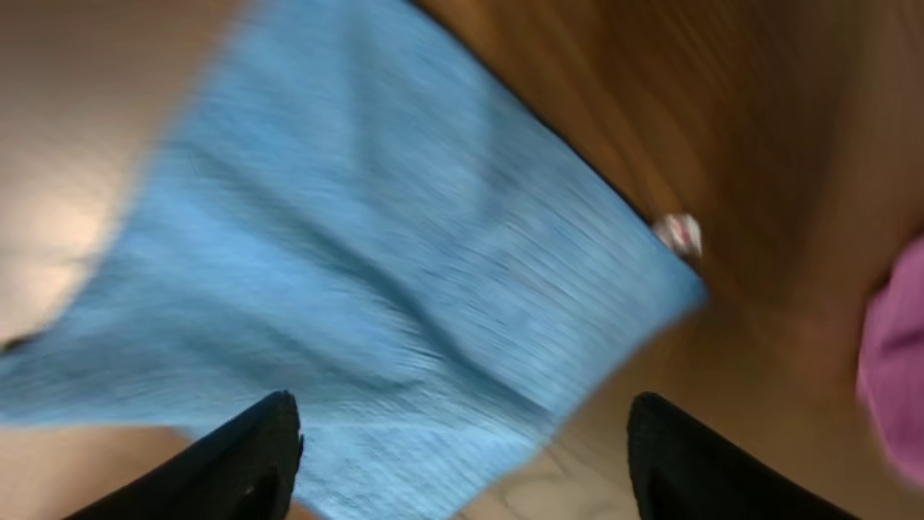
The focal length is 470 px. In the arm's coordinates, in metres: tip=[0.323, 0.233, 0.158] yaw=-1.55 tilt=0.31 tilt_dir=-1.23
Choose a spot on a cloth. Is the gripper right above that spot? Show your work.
Cloth: at (380, 257)
Going straight down, the gripper lands at: (367, 224)
Error right in the image ≈ 0.007 m
Error up in the image ≈ -0.019 m
Image right, in the arm's axes = (cos(yaw), sin(yaw)) = (cos(-1.55), sin(-1.55)) = (0.021, -1.000)
Image up, in the arm's axes = (-sin(yaw), cos(yaw)) = (1.000, 0.021)
Move = error right · image right + error up · image up = 0.007 · (0.021, -1.000) + (-0.019) · (1.000, 0.021) = (-0.019, -0.007) m
New position = tip + move = (0.323, 0.233) + (-0.019, -0.007) = (0.304, 0.226) m
Distance to move = √((-0.019)² + (-0.007)²) = 0.02025 m
Lined up (within 0.02 m)? 0.02025 ≥ 0.02, so no
